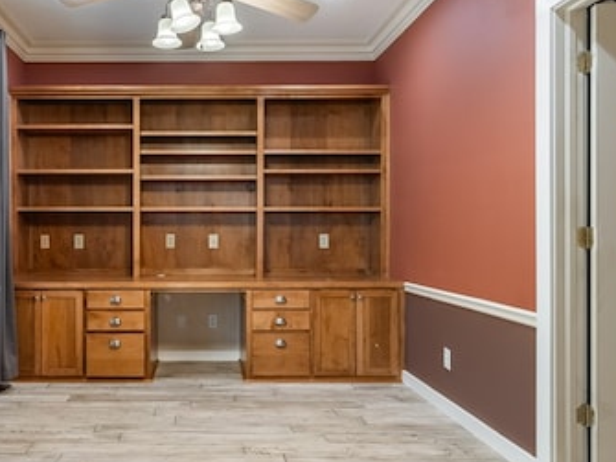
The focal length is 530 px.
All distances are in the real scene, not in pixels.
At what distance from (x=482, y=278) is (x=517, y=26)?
129 centimetres

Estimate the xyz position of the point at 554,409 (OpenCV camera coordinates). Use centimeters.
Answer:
(104, 78, 260)

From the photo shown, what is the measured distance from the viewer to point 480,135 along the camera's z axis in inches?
126

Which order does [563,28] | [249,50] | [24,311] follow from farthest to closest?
[249,50] → [24,311] → [563,28]

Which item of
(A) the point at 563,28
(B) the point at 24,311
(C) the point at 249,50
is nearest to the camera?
(A) the point at 563,28

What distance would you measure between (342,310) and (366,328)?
0.76ft

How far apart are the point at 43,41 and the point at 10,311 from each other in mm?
2301

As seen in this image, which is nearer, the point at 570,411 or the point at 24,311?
the point at 570,411

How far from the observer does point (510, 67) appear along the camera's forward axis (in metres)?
2.92

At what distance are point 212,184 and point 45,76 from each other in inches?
69.3

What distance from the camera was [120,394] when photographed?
3578 mm

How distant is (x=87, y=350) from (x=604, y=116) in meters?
3.43

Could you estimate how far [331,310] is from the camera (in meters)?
4.20

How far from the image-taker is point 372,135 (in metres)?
4.87

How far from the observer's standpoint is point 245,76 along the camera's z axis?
4647 millimetres

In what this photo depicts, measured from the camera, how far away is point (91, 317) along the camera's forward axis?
3.81m

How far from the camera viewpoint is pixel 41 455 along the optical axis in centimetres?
249

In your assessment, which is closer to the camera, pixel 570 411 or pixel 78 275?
pixel 570 411

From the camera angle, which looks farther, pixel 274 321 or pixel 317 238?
pixel 317 238

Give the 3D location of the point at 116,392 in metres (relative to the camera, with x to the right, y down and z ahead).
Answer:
(-1.37, 1.17, 3.61)

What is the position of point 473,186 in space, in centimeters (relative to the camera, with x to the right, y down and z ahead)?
(90, -25, 330)

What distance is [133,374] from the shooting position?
3.87m

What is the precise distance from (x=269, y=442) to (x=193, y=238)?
7.27ft
